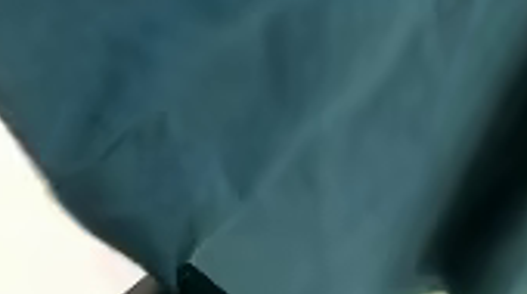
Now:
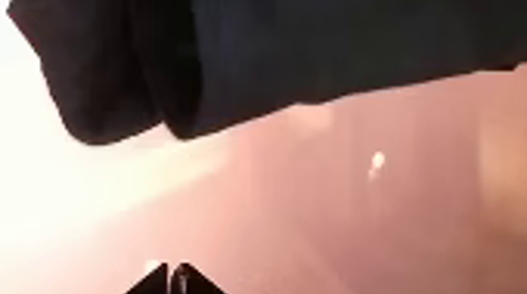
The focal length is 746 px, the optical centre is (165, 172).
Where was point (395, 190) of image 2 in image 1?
out of view
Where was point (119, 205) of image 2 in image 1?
out of view
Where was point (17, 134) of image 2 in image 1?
out of view
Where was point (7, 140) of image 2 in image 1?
out of view
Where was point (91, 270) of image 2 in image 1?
out of view
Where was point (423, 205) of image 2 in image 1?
out of view
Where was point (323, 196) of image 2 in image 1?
out of view
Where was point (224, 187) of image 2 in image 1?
out of view
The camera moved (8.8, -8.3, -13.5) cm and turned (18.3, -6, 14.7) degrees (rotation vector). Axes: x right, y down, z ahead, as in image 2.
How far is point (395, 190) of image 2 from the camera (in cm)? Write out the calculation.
Same point in image 1: out of view, so can't triangulate
Estimated depth ≈ 40.6 cm
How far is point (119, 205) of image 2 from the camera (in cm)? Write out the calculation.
Same point in image 1: out of view, so can't triangulate
Estimated depth ≈ 30.3 cm
